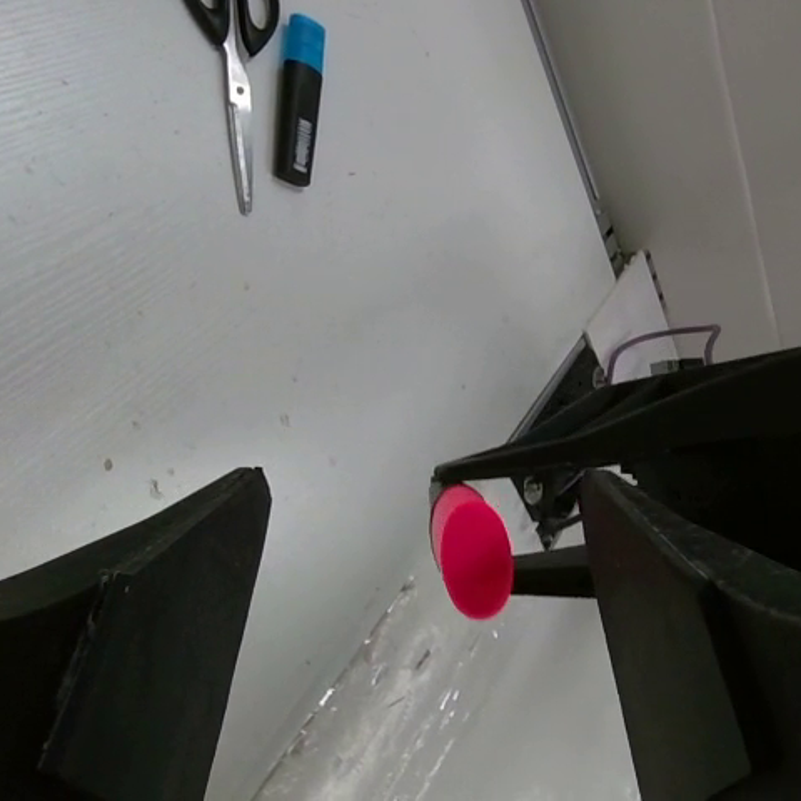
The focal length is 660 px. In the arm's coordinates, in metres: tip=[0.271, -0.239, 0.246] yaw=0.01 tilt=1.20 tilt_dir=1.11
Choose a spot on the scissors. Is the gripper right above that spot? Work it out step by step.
Scissors: pixel (222, 34)
Where the gripper would land: (59, 478)
Error right in the image ≈ 0.071 m
Error up in the image ≈ 0.252 m
Image right, in the arm's axes = (cos(yaw), sin(yaw)) = (cos(0.01), sin(0.01)) = (1.000, 0.010)
Image up, in the arm's axes = (-sin(yaw), cos(yaw)) = (-0.010, 1.000)
Move = error right * image right + error up * image up = 0.071 * (1.000, 0.010) + 0.252 * (-0.010, 1.000) = (0.068, 0.253) m
Goal = tip + move = (0.271, -0.239) + (0.068, 0.253) = (0.339, 0.014) m
Distance to move = sqrt(0.068^2 + 0.253^2) = 0.262 m
Lined up (within 0.02 m)? 0.262 >= 0.02, so no
